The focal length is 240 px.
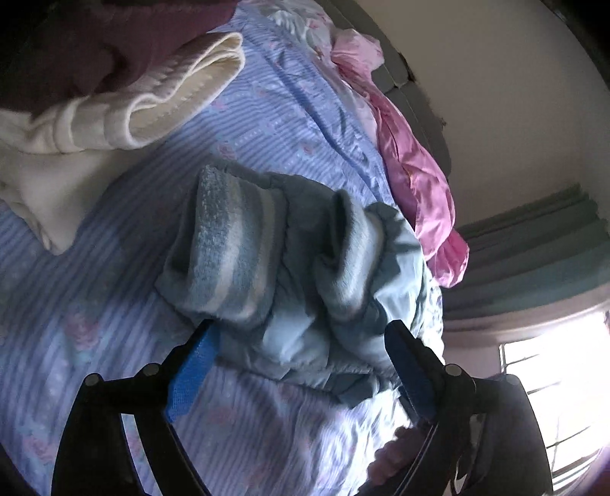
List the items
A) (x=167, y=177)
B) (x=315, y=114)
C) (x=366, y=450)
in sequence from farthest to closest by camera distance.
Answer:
(x=315, y=114) > (x=366, y=450) > (x=167, y=177)

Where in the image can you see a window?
(553, 400)

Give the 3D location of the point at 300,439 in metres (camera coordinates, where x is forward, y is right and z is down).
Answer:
(0.171, -0.001, 0.167)

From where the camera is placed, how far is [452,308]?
161.2 cm

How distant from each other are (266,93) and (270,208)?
246 millimetres

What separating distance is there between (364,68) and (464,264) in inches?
34.55

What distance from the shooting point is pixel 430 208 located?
565 millimetres

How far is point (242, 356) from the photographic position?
13.5cm

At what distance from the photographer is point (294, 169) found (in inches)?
10.23

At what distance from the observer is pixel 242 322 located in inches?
4.15

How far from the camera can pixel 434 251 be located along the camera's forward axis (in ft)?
2.064

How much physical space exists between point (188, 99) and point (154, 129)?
4.5 cm

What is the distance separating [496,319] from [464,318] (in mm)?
285

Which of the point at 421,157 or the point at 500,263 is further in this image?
the point at 500,263

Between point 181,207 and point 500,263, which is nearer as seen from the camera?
point 181,207

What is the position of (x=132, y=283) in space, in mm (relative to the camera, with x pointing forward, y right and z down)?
(108, -97, 14)

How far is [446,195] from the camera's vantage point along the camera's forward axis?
719 mm

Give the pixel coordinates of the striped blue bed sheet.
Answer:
[125,328]

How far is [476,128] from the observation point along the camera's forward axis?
1386 millimetres
